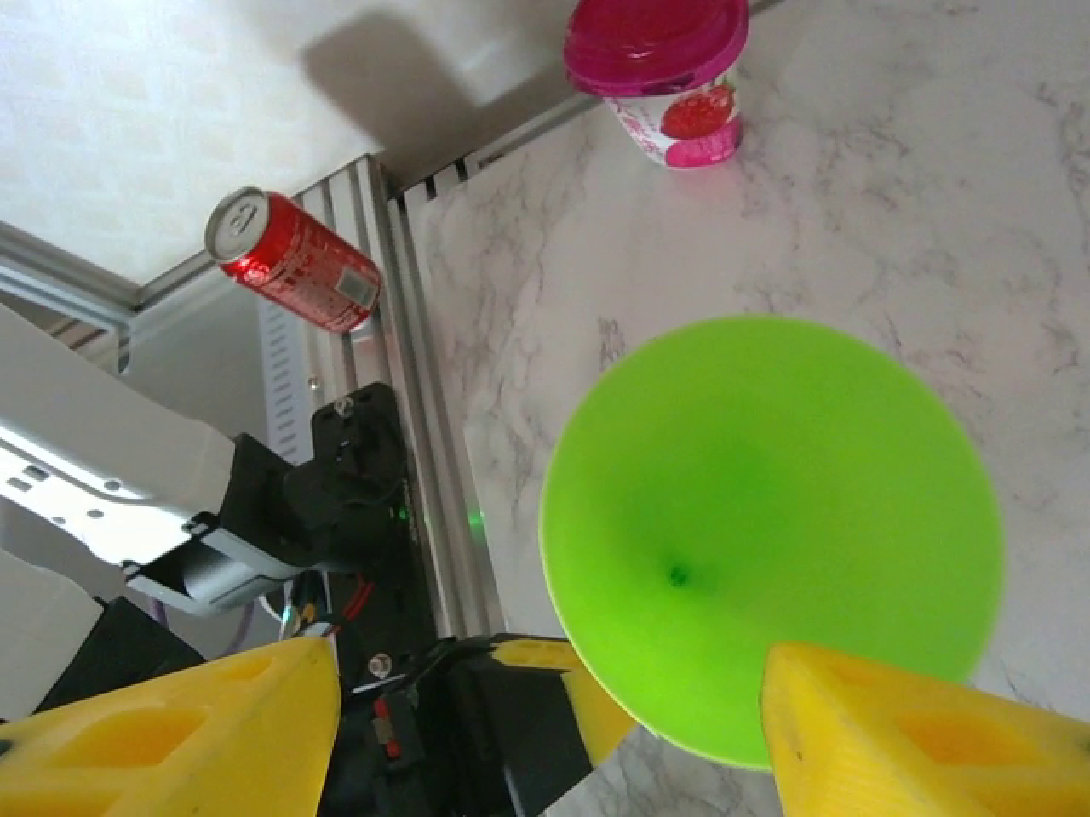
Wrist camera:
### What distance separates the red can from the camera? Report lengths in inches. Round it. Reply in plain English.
17 inches.

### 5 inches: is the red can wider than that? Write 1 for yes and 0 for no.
0

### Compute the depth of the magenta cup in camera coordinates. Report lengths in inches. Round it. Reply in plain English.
Roughly 13 inches.

